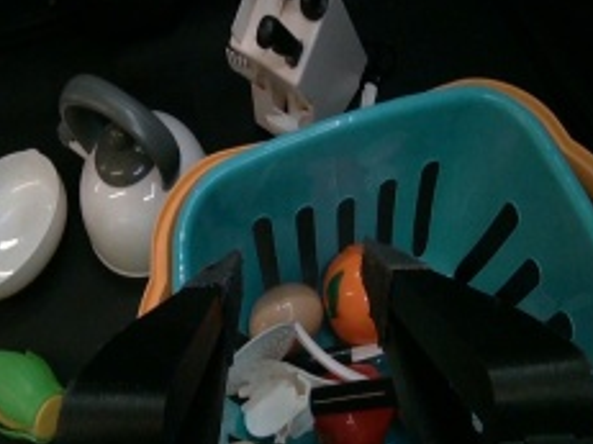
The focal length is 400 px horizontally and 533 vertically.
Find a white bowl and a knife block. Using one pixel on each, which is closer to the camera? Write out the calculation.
White bowl: at (6, 222), depth ≈ 38.4 cm
Knife block: at (304, 37), depth ≈ 32.0 cm
Depths: 32.0 < 38.4
Closer to the camera: knife block
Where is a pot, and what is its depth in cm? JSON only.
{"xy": [129, 178], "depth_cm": 32.3}
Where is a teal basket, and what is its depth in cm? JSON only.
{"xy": [468, 222], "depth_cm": 29.1}
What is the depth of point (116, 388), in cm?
7.3
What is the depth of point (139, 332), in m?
0.090
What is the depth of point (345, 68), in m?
0.381
